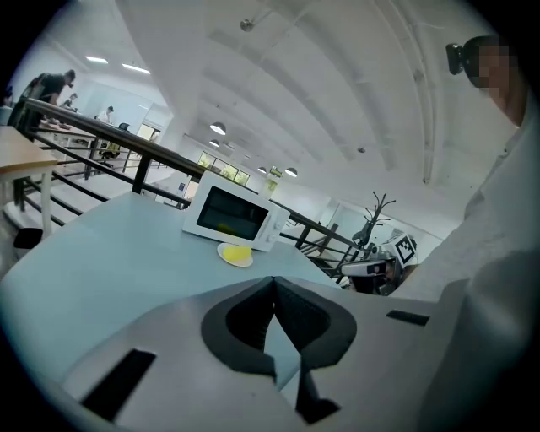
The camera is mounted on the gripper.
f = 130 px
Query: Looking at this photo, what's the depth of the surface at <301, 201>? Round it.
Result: 19 feet.
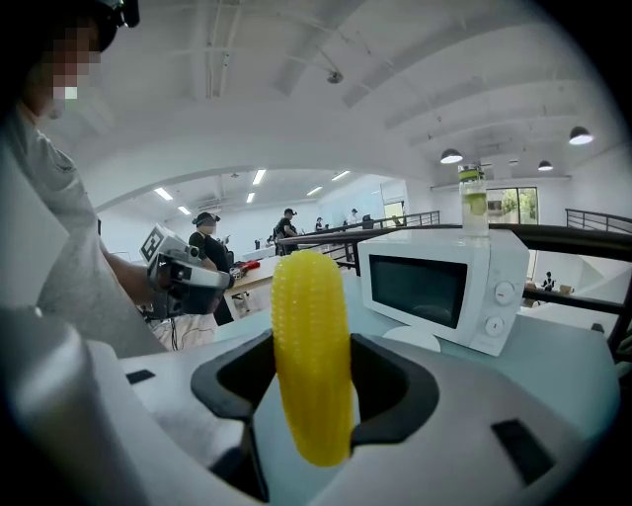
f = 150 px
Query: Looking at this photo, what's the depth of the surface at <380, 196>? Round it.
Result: 16 feet.
